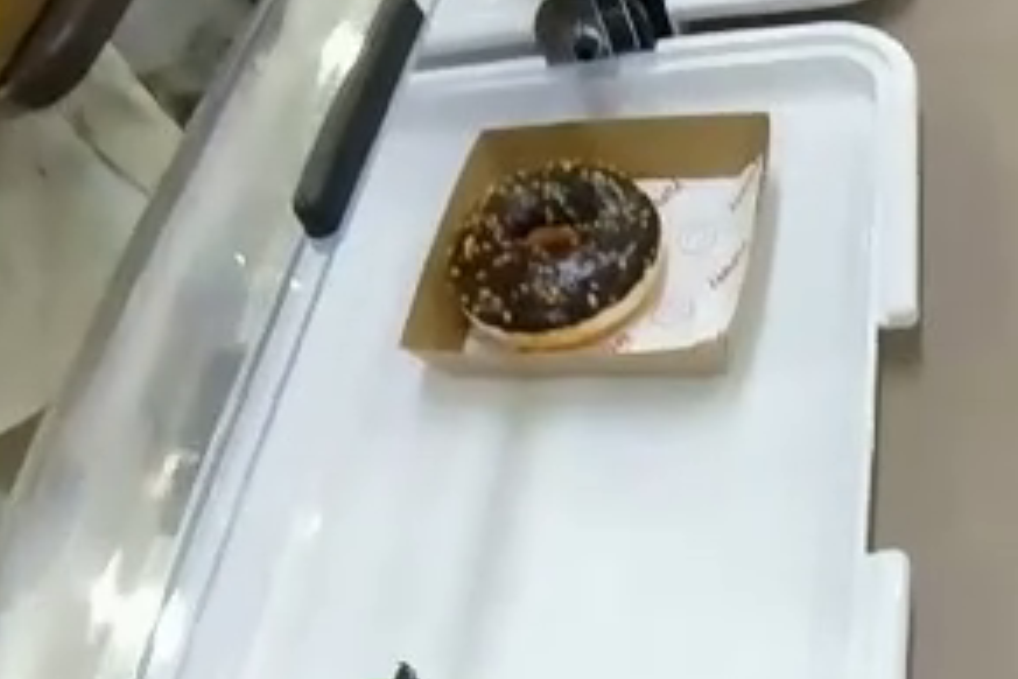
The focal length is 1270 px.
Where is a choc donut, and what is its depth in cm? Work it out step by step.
Pixel: (554, 246)
Edge pixels: (449, 248), (659, 248)
Apparent size = 659 - 449 = 210 px
Actual size ~ 9.1 cm
Depth = focal length * actual size / apparent size = 1270 * 9.1 / 210 = 55.0 cm
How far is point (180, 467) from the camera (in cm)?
30.5
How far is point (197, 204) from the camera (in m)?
0.366
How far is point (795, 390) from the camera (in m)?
0.488
